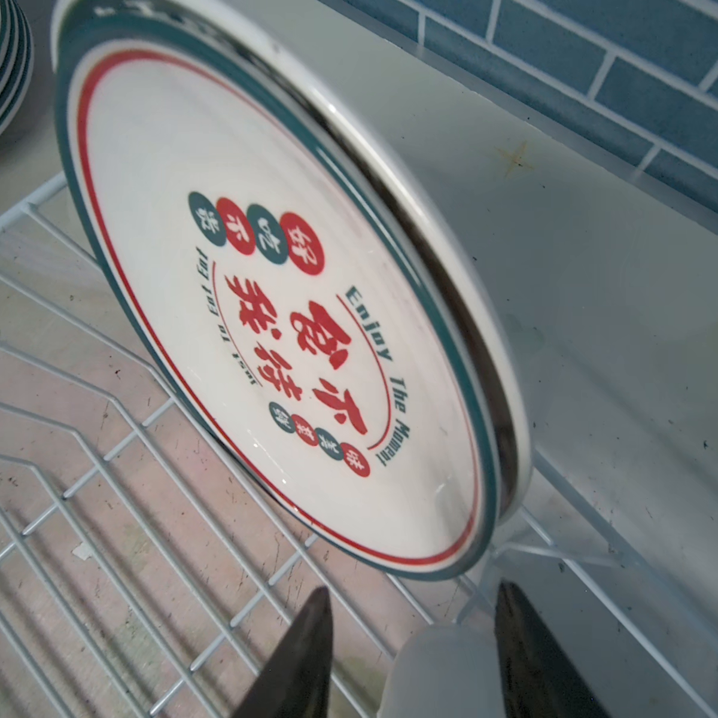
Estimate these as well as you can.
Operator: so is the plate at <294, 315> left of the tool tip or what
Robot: Yes.
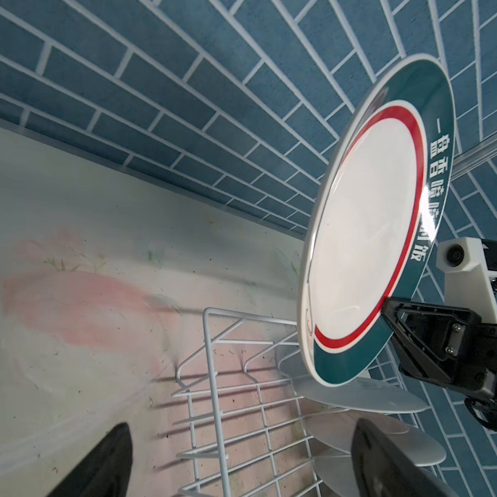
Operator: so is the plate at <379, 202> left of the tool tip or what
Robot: No.
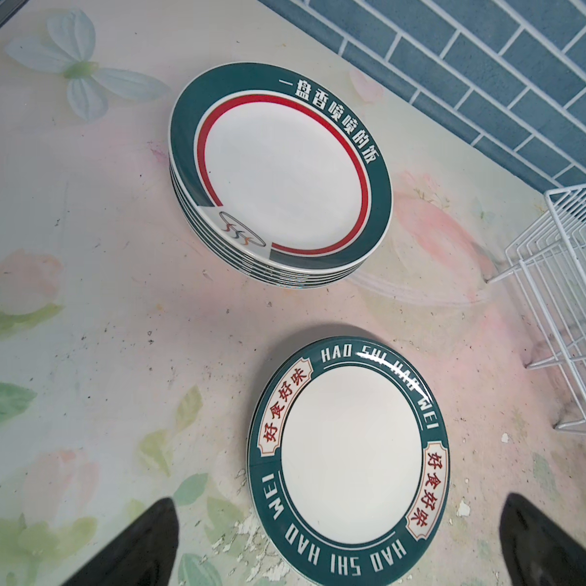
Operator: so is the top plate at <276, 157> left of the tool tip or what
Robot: Yes.
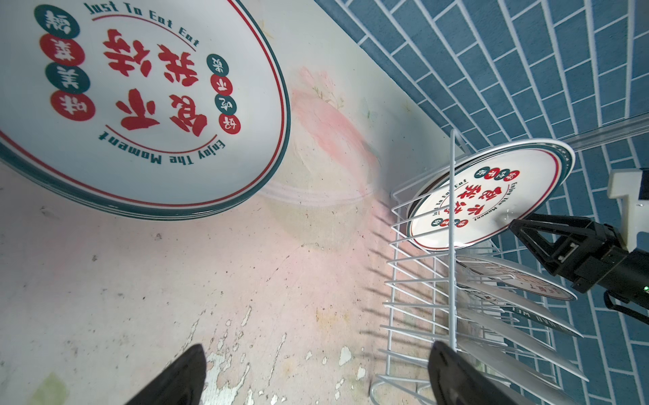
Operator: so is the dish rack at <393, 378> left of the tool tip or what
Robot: No.
